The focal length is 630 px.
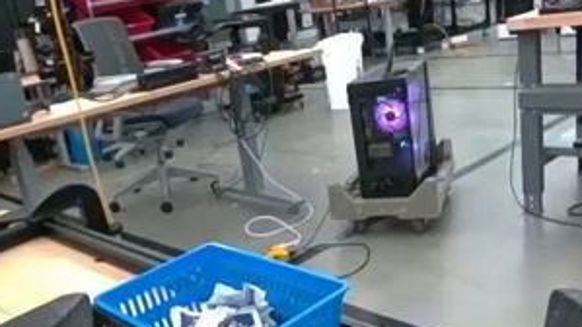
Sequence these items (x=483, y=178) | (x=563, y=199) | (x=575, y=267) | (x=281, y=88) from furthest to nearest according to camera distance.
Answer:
(x=281, y=88), (x=483, y=178), (x=563, y=199), (x=575, y=267)

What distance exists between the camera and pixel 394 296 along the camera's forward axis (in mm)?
1959

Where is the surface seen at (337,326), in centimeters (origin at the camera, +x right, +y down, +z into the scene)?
(3.1, 10.9, 41.7)

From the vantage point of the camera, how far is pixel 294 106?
4.527m

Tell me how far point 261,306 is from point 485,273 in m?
1.725

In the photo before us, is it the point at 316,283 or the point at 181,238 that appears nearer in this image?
the point at 316,283

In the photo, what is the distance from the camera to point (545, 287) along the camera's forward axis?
1900mm

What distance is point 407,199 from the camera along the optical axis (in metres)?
2.467

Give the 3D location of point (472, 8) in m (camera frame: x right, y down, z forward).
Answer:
(1.197, -1.024, 4.352)

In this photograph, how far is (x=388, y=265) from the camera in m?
2.151

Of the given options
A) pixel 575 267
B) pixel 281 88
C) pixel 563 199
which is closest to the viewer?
pixel 575 267

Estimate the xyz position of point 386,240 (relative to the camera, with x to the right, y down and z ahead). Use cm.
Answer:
(35.1, 29.0, 236.3)

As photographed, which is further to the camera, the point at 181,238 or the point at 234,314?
the point at 181,238

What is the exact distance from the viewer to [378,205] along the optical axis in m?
2.501

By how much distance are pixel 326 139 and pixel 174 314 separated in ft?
10.882

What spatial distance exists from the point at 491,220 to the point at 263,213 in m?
0.965

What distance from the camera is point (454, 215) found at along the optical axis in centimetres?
250.0

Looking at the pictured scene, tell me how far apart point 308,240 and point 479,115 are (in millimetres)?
1740

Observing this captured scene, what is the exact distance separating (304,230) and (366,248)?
321 mm

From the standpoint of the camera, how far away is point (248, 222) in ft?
8.858

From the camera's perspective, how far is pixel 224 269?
1.648ft

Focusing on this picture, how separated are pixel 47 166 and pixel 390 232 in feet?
6.706
